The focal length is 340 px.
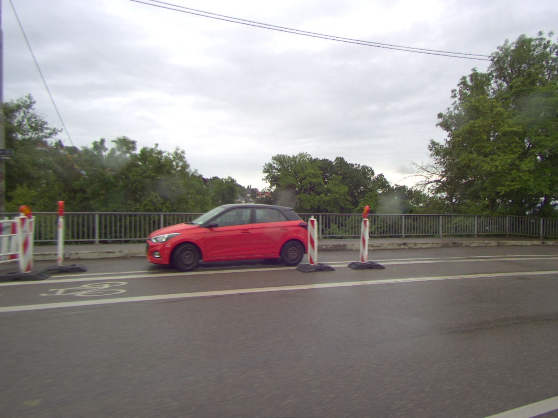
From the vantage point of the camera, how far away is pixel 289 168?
57.1 metres

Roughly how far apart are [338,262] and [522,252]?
684 centimetres

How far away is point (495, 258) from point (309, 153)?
56.6m

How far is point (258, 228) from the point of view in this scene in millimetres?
8242

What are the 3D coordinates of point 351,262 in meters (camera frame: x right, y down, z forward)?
(1.81, 1.27, 8.45)

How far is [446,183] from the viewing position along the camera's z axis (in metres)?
18.9

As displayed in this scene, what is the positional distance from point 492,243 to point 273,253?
9.57m

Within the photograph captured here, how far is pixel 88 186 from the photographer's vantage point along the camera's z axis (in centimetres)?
3086

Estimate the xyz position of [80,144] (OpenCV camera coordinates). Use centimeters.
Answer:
(-1693, -526, 2978)

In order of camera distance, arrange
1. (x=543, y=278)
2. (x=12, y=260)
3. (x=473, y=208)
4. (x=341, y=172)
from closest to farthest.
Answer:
1. (x=543, y=278)
2. (x=12, y=260)
3. (x=473, y=208)
4. (x=341, y=172)

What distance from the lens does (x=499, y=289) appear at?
626cm

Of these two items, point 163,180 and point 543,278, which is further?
point 163,180

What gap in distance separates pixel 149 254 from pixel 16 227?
7.91ft

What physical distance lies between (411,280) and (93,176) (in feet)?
108

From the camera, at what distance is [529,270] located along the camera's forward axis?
26.9 ft

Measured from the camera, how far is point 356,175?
6147 cm

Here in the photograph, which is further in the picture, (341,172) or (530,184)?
(341,172)

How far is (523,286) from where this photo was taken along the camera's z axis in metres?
6.62

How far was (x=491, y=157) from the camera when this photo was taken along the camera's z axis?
50.4 ft

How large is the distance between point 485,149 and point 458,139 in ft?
4.50

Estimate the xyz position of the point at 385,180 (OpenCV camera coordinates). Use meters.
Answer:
(20.81, -5.29, 66.48)

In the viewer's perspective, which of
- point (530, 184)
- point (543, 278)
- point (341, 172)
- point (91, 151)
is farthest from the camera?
point (341, 172)

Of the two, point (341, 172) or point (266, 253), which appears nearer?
point (266, 253)
